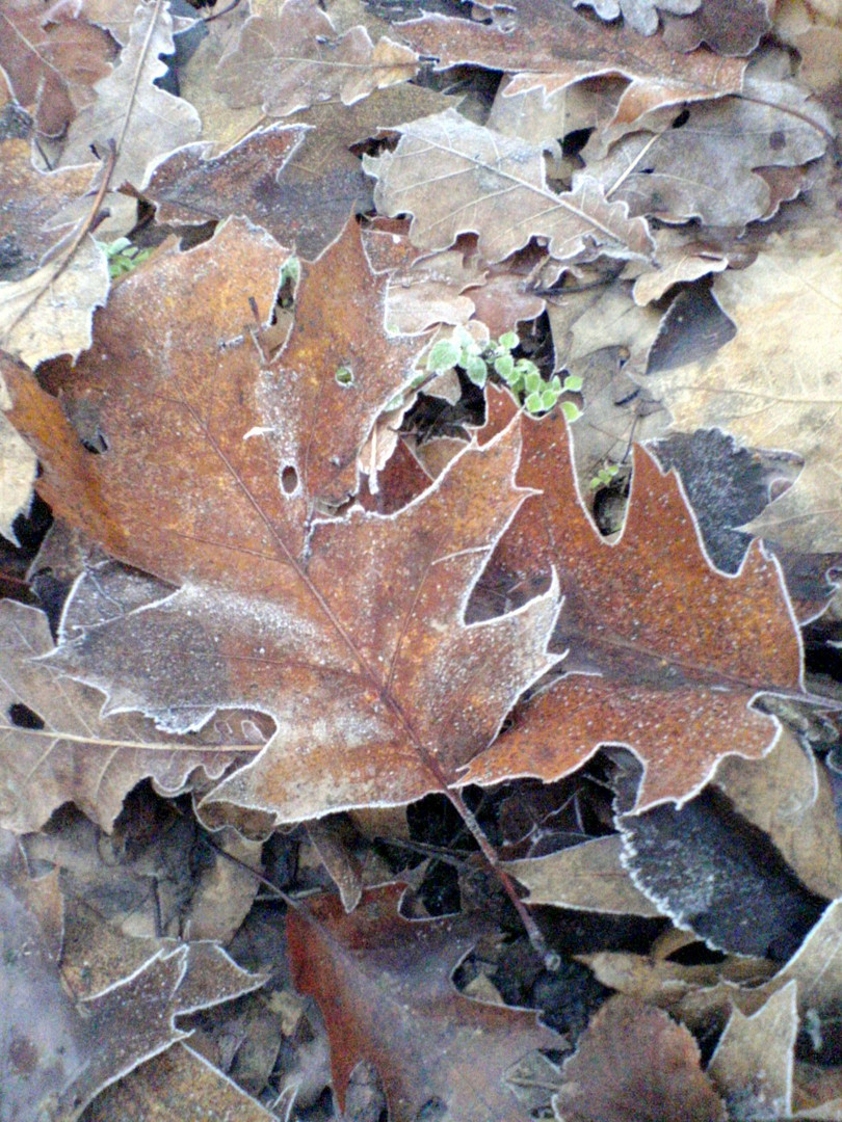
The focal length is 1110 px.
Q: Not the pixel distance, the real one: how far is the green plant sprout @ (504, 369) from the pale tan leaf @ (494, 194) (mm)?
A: Roughly 50 millimeters in a straight line.
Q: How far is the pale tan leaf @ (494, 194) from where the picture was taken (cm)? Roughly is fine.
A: About 28 centimeters.
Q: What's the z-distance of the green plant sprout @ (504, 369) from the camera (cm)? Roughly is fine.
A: 26 centimeters, roughly.
